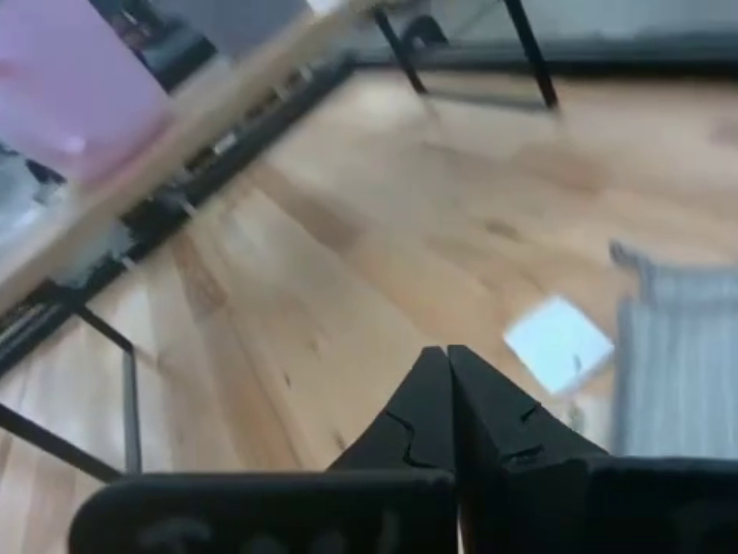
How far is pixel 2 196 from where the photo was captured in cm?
34.3

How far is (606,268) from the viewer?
24.2cm

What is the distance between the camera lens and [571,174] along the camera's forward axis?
0.31m

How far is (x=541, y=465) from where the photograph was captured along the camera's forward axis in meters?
0.06

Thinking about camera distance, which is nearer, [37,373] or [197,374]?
[197,374]

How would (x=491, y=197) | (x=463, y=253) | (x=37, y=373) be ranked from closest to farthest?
(x=463, y=253)
(x=491, y=197)
(x=37, y=373)

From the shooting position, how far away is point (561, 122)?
35.2cm

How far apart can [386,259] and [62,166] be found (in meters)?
0.20

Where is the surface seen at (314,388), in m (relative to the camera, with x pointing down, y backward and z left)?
(0.068, -0.304, 0.033)

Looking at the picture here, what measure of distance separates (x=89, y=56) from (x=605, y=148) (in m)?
0.31

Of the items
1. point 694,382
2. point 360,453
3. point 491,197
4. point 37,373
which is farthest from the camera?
point 37,373

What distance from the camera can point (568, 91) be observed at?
37.4 cm

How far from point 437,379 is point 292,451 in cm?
21.6

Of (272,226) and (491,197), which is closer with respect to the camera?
(491,197)

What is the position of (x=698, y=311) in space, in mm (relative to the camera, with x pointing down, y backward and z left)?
(14, -195, -133)

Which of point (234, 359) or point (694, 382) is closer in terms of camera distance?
point (694, 382)

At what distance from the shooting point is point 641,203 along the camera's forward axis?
0.846 feet

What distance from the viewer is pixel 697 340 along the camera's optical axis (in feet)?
0.61

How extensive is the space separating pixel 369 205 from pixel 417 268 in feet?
0.38

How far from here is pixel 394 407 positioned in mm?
75

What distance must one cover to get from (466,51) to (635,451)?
44.2 centimetres

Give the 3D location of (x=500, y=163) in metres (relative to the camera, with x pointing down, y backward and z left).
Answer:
(-0.082, -0.359, -0.096)

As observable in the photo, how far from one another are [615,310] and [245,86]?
0.736ft
